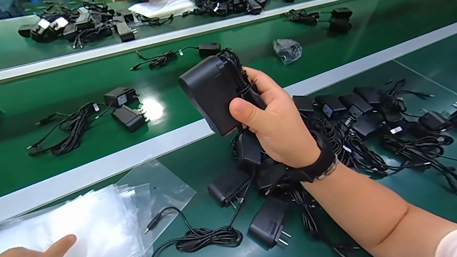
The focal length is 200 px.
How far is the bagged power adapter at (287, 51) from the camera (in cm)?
66.7
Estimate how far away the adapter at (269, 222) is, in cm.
32.6
